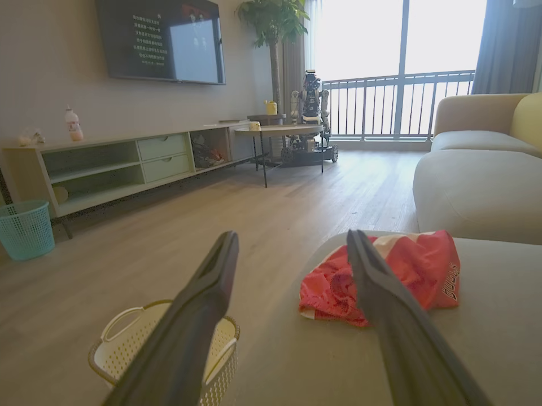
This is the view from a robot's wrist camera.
For the log: distance between pixel x=266, y=60 and the television seen at x=160, y=39, in feet?
=> 5.9 feet
Tell me: the teal waste bin seen at x=22, y=228 or the television seen at x=160, y=39, which is nearer the camera?
=> The teal waste bin
Which is more close to camera, pixel x=282, y=198 or pixel x=266, y=60?
=> Pixel x=282, y=198
Is distance camera to pixel x=342, y=83 smaller than 30 feet?
=> Yes
How far away from the viewer does pixel x=280, y=111 sit, in feet?
=> 12.2 feet
Not the pixel distance, the real one: how far is pixel x=342, y=83 from pixel x=408, y=29, in feet?
=> 3.5 feet
